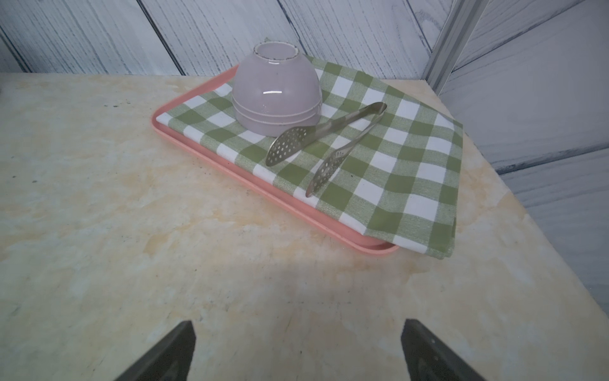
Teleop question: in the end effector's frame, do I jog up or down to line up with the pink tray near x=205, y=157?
It's up in the gripper's frame.
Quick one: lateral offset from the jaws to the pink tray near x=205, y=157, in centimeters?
Estimate: 9.8cm left.
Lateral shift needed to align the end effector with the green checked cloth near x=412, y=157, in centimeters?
My estimate is 11.0cm right.
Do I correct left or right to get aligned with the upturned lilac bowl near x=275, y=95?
The answer is left.
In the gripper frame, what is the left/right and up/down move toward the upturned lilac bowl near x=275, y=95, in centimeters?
Shift 2.7cm left and 7.9cm up.
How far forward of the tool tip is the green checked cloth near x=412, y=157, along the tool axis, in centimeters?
Estimated 14.8cm.
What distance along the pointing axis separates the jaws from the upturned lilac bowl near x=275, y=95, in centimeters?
It's 16.6cm.
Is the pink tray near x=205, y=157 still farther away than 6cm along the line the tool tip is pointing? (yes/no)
Yes.
